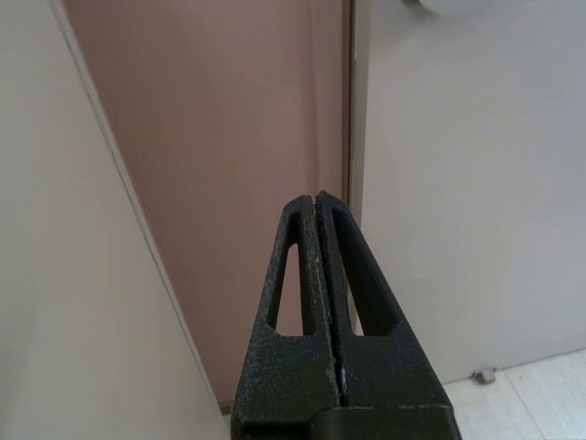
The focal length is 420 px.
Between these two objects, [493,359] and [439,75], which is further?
[493,359]

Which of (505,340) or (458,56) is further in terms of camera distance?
(505,340)

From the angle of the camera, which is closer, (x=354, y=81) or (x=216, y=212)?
(x=354, y=81)

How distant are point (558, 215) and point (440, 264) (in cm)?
20.4

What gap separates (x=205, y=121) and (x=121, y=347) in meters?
0.310

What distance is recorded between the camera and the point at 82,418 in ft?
0.893

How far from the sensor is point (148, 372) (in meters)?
0.432

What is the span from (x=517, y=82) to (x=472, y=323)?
51.2 centimetres

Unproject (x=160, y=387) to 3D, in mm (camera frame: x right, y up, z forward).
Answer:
(-151, -191, 463)

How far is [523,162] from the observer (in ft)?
2.005

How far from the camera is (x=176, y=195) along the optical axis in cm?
61.3

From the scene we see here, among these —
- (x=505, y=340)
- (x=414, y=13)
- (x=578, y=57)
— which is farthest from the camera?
(x=505, y=340)

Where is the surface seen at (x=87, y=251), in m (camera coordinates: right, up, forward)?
(-0.168, -0.026, 0.331)

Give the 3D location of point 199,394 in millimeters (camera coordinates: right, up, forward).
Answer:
(-152, -282, 661)

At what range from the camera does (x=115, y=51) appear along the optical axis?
0.479 m

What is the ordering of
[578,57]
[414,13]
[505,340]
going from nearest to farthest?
[414,13], [578,57], [505,340]

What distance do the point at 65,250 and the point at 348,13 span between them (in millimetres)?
385

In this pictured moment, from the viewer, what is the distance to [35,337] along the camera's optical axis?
0.236m

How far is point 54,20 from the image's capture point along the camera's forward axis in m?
0.344

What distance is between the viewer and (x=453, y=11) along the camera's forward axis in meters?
0.406

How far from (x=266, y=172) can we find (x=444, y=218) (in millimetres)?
285

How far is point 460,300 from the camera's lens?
0.797 m

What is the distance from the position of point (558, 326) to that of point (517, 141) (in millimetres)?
568
